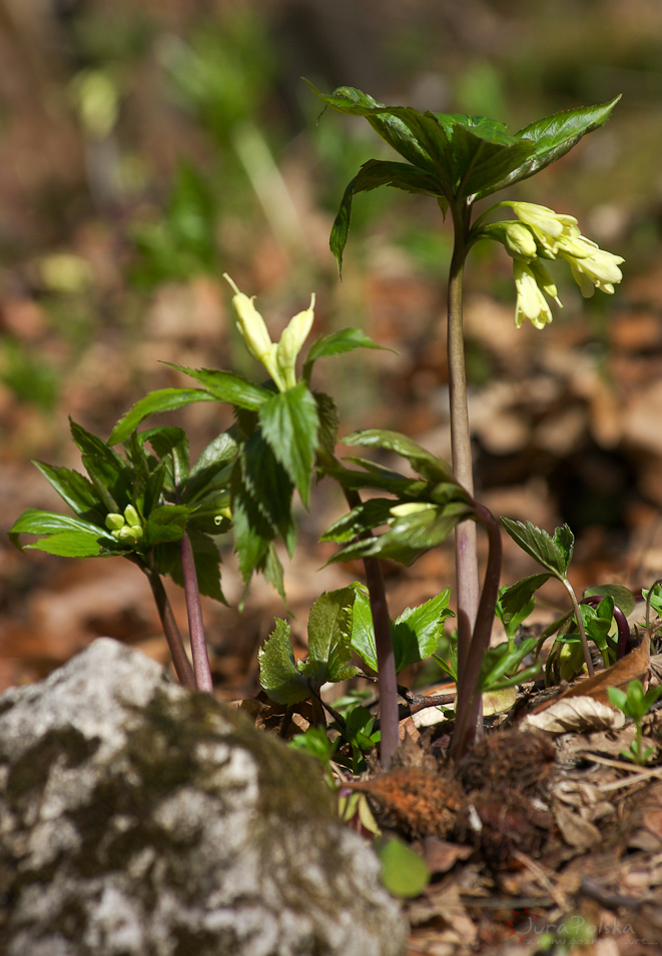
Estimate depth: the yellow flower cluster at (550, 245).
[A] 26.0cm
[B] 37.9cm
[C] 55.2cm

B

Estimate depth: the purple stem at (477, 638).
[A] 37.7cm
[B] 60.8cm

A

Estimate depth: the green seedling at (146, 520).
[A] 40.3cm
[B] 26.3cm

A

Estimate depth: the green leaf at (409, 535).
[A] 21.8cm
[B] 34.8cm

B

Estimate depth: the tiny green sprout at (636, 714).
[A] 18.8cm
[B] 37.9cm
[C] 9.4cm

B

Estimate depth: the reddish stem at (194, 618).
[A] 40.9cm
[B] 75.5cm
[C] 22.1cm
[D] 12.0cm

A

